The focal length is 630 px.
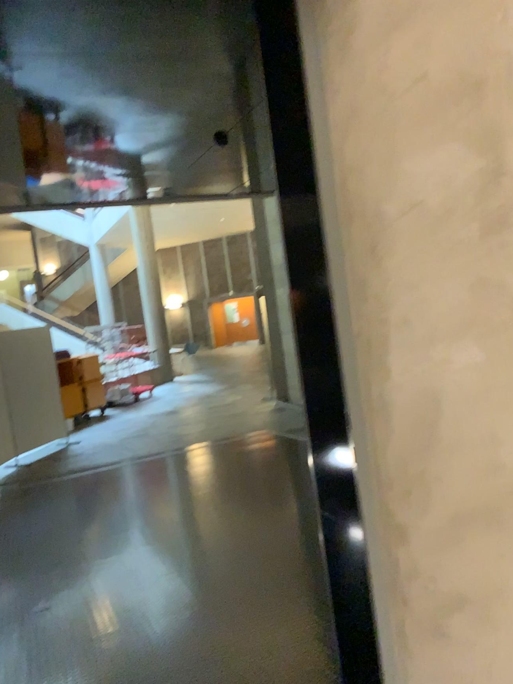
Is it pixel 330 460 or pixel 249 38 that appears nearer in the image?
pixel 330 460

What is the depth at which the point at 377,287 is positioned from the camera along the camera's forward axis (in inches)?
67.7

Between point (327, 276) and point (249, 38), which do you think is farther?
point (249, 38)

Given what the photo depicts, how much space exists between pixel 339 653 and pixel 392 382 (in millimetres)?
1166

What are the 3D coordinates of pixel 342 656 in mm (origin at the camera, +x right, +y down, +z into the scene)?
(300, 1103, 2228)

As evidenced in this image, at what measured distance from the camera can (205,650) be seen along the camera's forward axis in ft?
9.13

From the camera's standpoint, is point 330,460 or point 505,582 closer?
point 505,582

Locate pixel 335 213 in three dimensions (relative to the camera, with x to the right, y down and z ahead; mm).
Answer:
(225, -363, 1789)

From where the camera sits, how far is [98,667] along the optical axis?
2.82m

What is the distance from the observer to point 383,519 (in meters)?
1.83

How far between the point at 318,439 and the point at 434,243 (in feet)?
2.81

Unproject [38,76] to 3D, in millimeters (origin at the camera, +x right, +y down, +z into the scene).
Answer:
(-908, -1106, 2639)

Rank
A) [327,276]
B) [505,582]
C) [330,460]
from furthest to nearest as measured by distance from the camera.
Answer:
[330,460] → [327,276] → [505,582]

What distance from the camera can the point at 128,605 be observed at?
324 centimetres

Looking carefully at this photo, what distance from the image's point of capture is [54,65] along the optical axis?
258 cm

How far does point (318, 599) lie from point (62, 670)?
3.98 ft

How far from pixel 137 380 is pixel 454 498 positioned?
3.41 feet

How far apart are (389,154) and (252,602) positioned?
91.6 inches

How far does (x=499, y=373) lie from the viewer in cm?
146

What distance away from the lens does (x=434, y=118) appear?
4.92ft

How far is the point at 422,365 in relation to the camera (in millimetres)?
1636

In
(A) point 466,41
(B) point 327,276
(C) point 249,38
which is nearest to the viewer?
(A) point 466,41

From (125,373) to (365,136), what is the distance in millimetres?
1042
